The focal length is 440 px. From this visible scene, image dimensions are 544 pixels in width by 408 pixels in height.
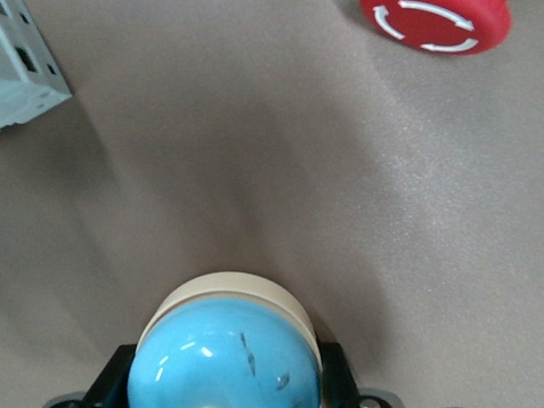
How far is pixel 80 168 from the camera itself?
0.476 ft

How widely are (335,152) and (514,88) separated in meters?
0.056

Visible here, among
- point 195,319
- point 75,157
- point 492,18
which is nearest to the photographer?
point 492,18

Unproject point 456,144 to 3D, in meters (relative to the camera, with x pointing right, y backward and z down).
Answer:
(0.057, -0.137, -0.018)

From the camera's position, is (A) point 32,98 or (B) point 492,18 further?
(A) point 32,98

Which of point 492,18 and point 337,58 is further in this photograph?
point 337,58

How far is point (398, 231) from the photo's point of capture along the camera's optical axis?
0.142 metres

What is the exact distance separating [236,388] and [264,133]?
0.246 ft

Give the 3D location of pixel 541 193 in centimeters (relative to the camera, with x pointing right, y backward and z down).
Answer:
(8.3, -13.8, -0.3)

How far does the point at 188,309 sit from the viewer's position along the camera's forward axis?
0.128 m

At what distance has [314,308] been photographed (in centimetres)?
14.8

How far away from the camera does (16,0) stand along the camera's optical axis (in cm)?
13.2

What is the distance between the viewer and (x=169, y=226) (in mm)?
146

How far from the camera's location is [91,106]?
0.141 metres

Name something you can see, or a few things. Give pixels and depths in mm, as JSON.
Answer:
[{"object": "light-blue dome-shaped bell", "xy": [225, 388], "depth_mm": 115}]

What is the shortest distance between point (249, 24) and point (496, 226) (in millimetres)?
100

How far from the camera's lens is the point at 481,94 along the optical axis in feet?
0.442
